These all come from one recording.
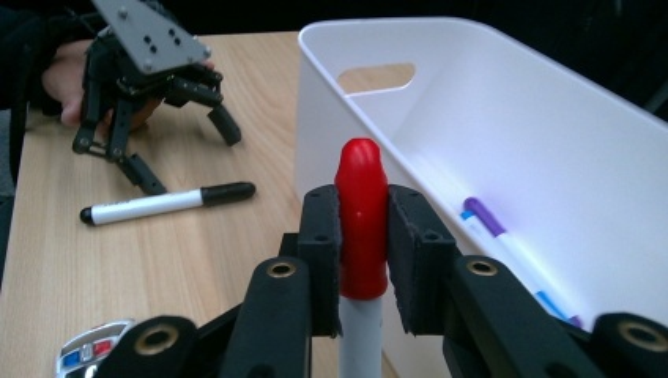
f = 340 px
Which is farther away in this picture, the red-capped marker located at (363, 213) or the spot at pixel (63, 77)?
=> the spot at pixel (63, 77)
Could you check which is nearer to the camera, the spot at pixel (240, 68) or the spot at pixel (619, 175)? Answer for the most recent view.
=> the spot at pixel (619, 175)
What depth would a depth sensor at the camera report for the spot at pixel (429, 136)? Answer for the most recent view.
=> 35.8 centimetres
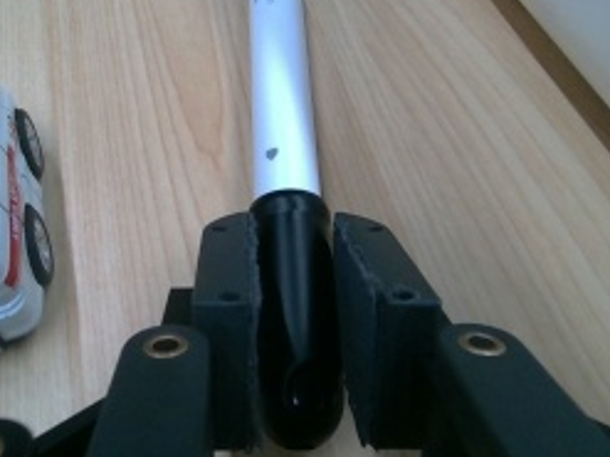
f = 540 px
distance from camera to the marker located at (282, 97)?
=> 11.6 centimetres
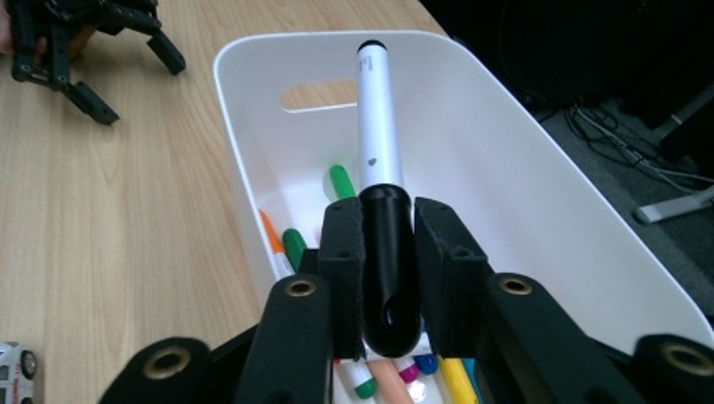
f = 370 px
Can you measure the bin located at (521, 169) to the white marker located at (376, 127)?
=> 15.5 centimetres
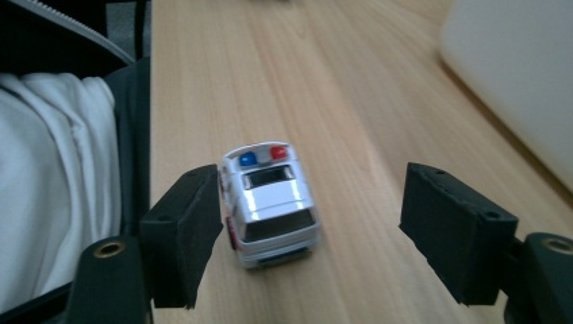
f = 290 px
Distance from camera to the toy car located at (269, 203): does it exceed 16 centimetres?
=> no
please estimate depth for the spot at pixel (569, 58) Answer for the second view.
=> 15.0 centimetres
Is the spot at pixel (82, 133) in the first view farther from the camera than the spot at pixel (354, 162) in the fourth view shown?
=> yes
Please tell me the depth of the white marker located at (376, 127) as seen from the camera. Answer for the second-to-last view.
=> 12.9 centimetres
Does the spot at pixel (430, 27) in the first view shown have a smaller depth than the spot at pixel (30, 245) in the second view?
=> no
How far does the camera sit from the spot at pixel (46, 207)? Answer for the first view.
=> 27.4 centimetres
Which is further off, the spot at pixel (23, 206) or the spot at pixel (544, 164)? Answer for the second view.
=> the spot at pixel (544, 164)
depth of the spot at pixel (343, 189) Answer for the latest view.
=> 16.3 centimetres
